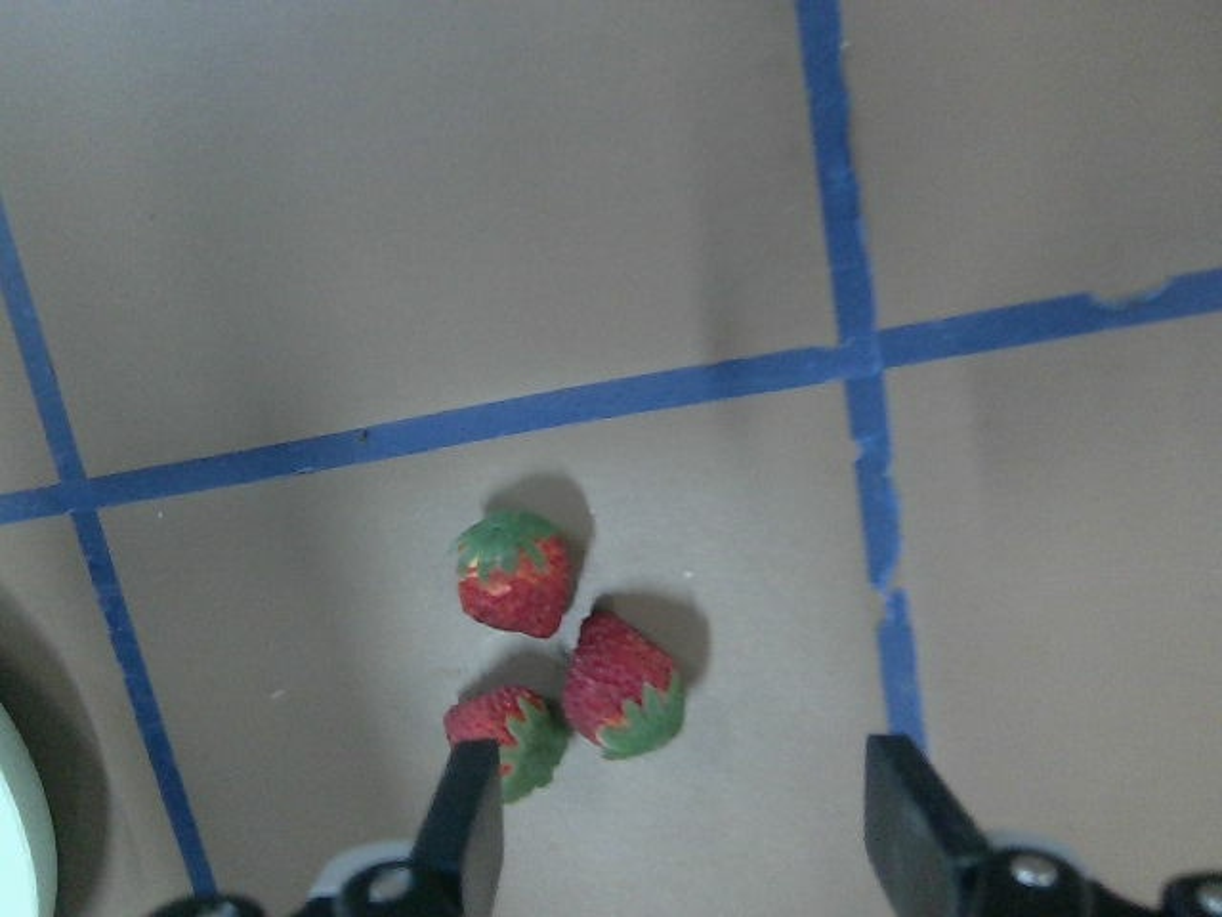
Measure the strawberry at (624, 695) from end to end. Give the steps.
Physical span ≈ 3.4 cm
Opposite edges: (575, 650), (671, 738)
Span in pixels = √((671 - 575)² + (738 - 650)²) = 130 px
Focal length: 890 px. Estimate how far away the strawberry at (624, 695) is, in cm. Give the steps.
Depth = focal length × physical span / span in pixels = 890 × 3.4 / 130 = 23.3 cm
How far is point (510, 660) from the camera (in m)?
0.261
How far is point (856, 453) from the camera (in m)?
0.228
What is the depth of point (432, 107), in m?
0.228
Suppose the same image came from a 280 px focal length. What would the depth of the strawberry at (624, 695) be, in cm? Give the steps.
Depth = focal length × physical span / span in pixels = 280 × 3.4 / 130 = 7.3 cm
